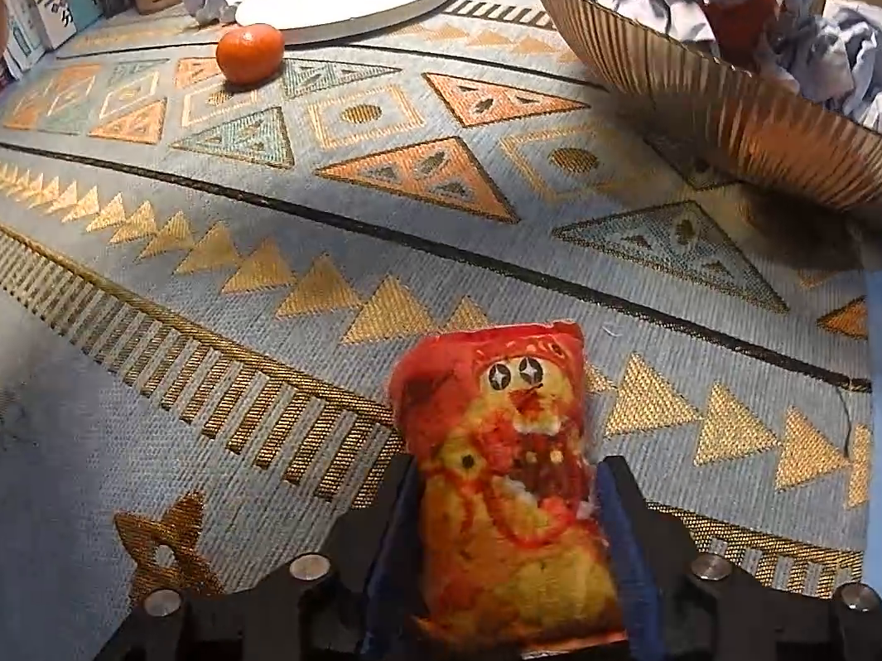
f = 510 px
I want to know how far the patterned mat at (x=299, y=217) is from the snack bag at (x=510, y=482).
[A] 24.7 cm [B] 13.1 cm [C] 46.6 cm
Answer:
B
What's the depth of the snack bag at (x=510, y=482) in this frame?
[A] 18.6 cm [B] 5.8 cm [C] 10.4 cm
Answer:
C
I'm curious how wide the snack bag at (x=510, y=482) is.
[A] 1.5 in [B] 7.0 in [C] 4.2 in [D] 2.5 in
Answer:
A
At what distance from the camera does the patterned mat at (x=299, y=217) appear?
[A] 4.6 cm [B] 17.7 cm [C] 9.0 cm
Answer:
B
